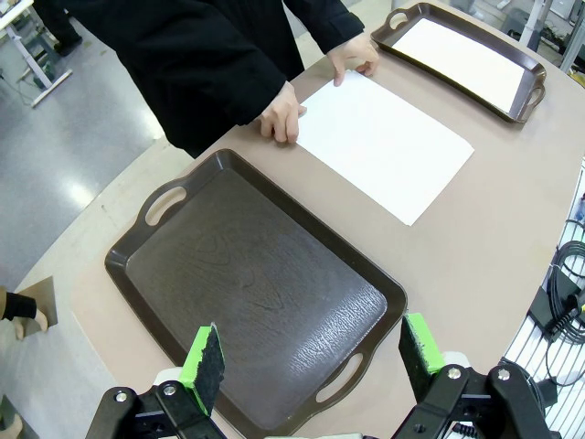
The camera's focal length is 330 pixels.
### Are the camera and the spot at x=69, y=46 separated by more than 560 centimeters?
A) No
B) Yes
A

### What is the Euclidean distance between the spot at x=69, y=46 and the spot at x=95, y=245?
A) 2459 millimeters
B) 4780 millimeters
A

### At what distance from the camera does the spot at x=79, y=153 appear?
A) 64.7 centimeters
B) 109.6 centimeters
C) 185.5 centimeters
C

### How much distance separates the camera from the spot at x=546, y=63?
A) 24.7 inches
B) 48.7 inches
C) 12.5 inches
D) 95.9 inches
A

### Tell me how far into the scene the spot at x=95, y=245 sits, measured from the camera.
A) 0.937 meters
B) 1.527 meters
B

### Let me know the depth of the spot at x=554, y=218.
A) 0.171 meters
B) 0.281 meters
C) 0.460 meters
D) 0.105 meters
C

